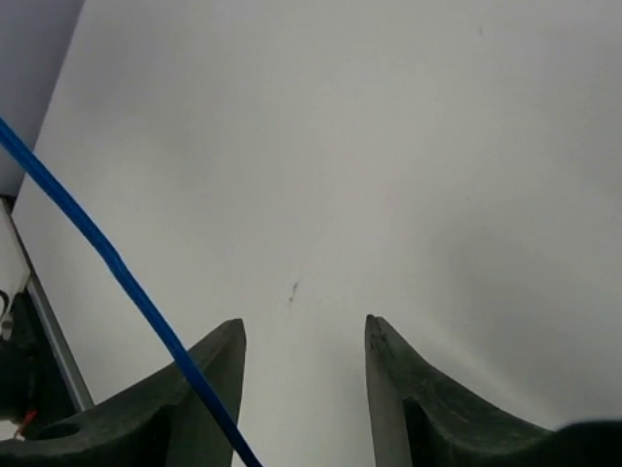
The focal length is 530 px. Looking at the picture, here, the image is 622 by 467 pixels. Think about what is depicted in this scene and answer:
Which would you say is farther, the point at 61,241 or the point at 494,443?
the point at 61,241

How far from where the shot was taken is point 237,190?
0.31 m

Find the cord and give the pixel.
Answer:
(98, 240)

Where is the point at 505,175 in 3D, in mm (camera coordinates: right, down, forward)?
(72, -21, 195)

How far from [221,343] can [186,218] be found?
0.23m

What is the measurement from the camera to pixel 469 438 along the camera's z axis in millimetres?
64

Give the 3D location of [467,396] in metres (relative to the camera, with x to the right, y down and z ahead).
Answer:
(0.027, 0.028, 0.088)

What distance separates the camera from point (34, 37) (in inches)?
23.40

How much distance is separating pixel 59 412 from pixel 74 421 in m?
0.39

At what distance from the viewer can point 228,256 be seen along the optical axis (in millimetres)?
306

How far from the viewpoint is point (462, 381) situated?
0.19m

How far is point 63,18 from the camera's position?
599 millimetres

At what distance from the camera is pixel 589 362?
16.4 centimetres

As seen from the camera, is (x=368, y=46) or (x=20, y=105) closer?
(x=368, y=46)

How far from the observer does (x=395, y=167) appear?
23.2 centimetres

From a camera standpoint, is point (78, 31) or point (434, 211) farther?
point (78, 31)

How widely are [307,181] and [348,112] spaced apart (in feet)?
0.13

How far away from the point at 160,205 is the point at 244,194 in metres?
0.09
